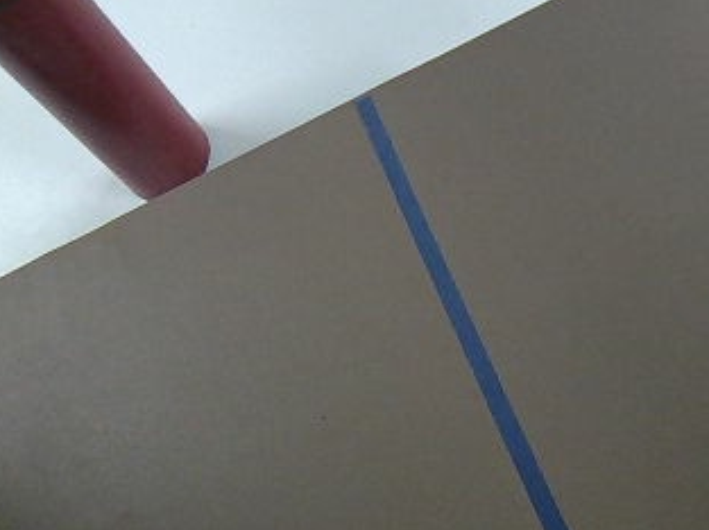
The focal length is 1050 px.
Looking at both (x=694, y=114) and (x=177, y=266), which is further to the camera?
(x=177, y=266)

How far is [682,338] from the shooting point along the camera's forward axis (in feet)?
1.57

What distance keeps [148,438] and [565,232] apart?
0.776ft

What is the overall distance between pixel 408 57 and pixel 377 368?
0.28 m

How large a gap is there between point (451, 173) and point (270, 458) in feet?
0.58

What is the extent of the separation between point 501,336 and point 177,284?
18.5cm

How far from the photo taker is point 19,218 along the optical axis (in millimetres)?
774

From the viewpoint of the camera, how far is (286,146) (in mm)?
604

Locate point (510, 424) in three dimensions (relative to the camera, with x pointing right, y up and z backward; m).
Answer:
(0.073, -0.075, -0.488)

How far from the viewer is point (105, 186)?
76.2 cm

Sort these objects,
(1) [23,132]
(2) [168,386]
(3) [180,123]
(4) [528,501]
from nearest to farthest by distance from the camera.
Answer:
(4) [528,501] < (2) [168,386] < (3) [180,123] < (1) [23,132]

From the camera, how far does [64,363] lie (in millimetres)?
589

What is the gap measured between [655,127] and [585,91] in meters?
0.04

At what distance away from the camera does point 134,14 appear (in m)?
0.83

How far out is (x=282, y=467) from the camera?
20.41 inches

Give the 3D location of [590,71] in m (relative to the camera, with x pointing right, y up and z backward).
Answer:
(0.125, 0.103, -0.560)

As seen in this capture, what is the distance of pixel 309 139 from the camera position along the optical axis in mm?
601

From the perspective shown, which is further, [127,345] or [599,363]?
[127,345]

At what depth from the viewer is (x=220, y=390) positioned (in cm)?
54.9

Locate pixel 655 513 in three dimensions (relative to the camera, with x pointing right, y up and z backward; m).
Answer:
(0.132, -0.109, -0.446)

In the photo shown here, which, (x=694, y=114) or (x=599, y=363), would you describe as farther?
(x=694, y=114)

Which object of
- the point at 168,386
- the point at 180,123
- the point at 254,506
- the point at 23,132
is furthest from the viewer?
the point at 23,132

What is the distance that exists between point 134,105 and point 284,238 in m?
0.16
